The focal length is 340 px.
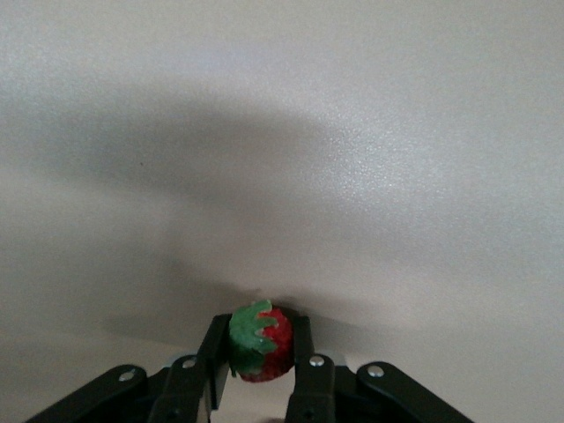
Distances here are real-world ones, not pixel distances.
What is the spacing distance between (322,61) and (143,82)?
0.238 feet

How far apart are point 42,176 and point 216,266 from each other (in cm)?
8.2

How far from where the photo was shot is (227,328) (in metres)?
0.150

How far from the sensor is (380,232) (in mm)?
151

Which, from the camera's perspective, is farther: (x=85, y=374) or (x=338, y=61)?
(x=85, y=374)

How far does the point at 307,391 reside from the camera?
9.9 cm

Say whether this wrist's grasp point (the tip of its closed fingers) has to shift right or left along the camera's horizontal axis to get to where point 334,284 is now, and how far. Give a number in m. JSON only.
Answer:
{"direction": "right", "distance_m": 0.034}

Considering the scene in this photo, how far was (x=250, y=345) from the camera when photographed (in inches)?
5.29

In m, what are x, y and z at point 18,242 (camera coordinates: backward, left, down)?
(-0.146, 0.115, 0.013)

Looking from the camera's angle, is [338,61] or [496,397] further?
[496,397]

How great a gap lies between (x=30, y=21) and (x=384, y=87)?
0.141 meters

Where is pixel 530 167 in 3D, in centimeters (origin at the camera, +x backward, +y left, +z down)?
(-14.7, -10.8, -2.0)

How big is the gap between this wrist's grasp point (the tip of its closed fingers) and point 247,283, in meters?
0.031

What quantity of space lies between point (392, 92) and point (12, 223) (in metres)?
0.170

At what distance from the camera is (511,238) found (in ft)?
0.502

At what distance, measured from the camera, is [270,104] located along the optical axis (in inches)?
5.49

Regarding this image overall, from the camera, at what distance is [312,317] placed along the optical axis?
15.8 cm

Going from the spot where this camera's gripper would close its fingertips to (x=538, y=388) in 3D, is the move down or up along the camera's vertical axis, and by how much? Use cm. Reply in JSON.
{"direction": "down", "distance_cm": 2.7}

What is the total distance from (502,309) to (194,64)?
0.176 meters

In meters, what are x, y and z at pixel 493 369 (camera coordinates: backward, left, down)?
(-0.166, -0.103, 0.077)

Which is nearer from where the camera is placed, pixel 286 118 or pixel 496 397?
pixel 286 118

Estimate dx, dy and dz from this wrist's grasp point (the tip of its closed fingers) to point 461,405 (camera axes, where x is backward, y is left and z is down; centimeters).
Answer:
(-0.5, -9.9, 3.7)

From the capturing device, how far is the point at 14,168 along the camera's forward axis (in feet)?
0.461

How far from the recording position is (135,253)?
5.86 inches

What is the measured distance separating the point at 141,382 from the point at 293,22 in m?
0.141
